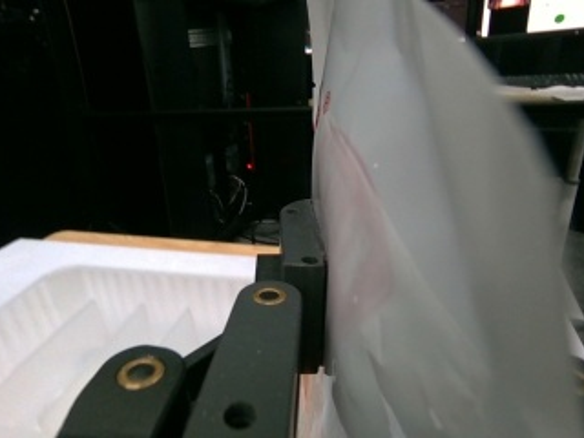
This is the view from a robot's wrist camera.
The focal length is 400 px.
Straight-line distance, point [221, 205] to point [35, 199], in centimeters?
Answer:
85 cm.
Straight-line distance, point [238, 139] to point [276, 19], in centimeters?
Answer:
61 cm.
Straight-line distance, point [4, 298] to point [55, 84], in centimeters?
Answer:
108 cm.
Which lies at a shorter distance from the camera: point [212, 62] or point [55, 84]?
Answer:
Point [55, 84].
